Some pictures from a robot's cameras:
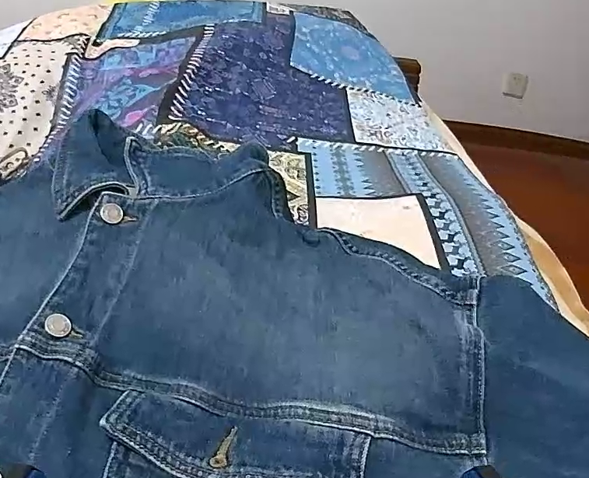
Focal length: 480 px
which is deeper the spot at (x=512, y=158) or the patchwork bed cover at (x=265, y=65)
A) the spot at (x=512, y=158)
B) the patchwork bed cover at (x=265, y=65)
A
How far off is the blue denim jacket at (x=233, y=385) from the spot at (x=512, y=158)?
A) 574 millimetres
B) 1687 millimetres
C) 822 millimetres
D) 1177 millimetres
B
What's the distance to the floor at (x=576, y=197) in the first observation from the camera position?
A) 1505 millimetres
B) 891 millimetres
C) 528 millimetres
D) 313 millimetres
A
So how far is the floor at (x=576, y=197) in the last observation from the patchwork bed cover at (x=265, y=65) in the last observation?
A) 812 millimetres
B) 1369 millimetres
B
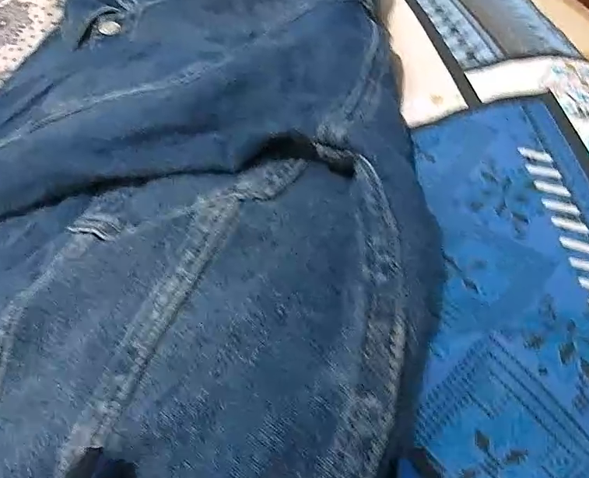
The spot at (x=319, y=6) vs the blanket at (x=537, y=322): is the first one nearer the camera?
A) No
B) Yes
A
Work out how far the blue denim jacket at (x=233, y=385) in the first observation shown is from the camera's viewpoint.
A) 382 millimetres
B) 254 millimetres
B
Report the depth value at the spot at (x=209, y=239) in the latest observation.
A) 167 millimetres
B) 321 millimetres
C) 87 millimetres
A
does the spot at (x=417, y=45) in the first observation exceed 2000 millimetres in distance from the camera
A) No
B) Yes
A
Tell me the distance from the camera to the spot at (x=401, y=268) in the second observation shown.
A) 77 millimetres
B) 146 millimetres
B
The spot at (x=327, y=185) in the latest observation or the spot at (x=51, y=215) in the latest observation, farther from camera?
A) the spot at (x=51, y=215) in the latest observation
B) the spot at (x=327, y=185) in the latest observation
A
